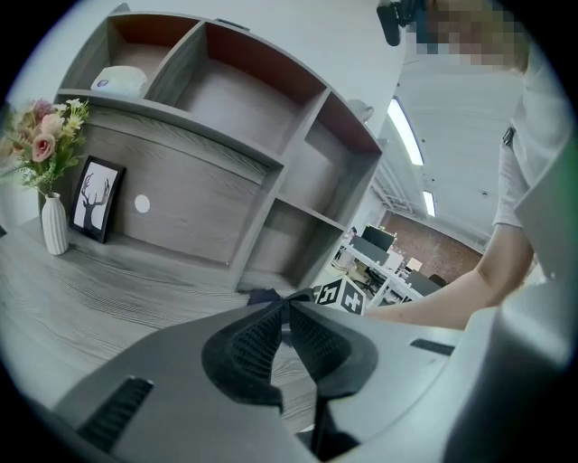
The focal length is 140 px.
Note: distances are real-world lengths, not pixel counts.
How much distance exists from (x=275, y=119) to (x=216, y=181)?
0.777 feet

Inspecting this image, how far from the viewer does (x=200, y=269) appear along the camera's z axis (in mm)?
347

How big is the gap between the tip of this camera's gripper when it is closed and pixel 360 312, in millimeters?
168

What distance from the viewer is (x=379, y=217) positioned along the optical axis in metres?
4.356

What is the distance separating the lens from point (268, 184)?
0.308 m

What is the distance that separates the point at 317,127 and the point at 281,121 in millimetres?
122

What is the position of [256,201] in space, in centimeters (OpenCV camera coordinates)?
(-8.4, -8.5, 35.8)

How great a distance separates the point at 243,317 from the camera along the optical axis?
7.7cm

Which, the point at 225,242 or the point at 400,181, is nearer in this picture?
the point at 225,242

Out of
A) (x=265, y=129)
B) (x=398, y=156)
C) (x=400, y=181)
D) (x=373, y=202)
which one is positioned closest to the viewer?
(x=265, y=129)

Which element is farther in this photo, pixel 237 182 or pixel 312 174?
pixel 312 174

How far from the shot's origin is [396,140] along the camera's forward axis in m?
1.732

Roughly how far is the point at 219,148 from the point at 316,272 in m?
0.473

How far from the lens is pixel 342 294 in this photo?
0.653ft

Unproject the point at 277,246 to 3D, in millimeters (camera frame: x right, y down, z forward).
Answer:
(-35, 50, 496)

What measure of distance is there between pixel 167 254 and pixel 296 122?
1.660ft

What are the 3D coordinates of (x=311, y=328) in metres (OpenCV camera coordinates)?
(0.016, 0.064, 0.079)

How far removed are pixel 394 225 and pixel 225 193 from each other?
5080 mm

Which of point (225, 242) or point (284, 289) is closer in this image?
point (225, 242)

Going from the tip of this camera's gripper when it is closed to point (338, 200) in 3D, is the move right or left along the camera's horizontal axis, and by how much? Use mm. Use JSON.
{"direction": "right", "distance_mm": 172}

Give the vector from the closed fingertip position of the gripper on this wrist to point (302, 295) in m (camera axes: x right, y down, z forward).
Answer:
(0.030, 0.106, 0.220)

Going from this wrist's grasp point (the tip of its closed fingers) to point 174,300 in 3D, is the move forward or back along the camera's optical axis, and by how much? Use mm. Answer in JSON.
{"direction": "forward", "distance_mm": 114}

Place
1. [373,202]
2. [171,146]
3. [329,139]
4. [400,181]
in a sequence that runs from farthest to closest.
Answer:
[373,202] > [400,181] > [329,139] > [171,146]

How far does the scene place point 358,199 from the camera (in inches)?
15.38

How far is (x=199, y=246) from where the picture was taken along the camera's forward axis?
378 mm

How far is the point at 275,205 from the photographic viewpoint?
0.430 metres

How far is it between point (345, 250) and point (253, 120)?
2.837 metres
